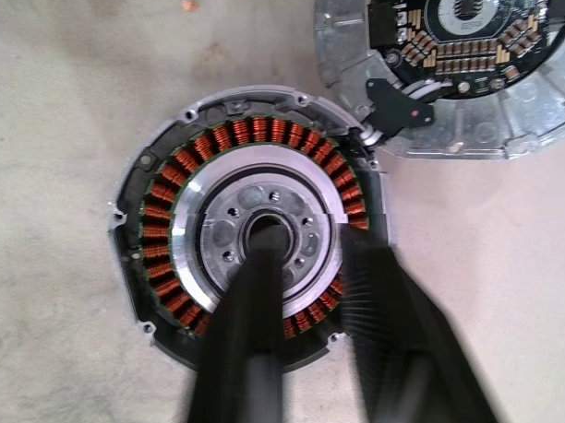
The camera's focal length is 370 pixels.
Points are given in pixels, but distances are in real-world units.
Say how far the spot at [233, 142] is from the spot at [320, 71].
=> 41 millimeters
Under 200 millimeters from the camera, the spot at [320, 71]?
=> Yes
Guess how far the spot at [150, 276] is from the lens.
=> 108 millimeters
the depth at the spot at [233, 142]?
=> 109 millimeters
how about the spot at [20, 330], is it farther than 100 millimeters from the camera
=> Yes
Estimate the camera's range to the spot at [413, 39].
=> 115 millimeters
Camera distance of the spot at [44, 262]?
=> 129 millimeters
Estimate, in the real 3D scene, the distance from the spot at [20, 330] to the spot at [150, 276].
=> 64 millimeters
